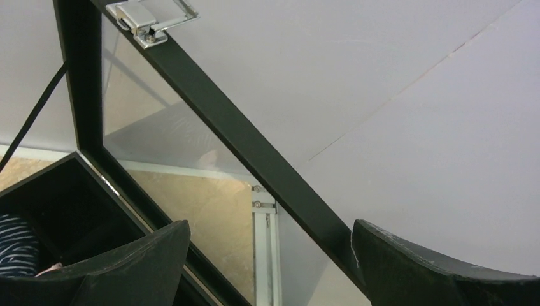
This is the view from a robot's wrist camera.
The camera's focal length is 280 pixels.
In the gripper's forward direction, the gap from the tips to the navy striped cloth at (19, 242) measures 8 centimeters.
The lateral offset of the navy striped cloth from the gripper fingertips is 27 centimeters left.
